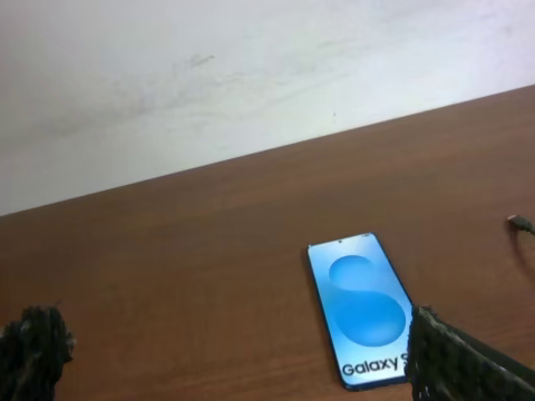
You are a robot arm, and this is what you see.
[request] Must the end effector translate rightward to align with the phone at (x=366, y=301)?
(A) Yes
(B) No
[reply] A
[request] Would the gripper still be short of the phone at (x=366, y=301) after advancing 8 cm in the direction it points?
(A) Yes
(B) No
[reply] A
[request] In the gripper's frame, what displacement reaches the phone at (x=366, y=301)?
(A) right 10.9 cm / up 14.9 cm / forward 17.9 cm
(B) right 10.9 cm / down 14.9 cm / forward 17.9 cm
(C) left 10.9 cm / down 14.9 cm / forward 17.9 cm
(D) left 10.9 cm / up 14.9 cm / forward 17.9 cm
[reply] B
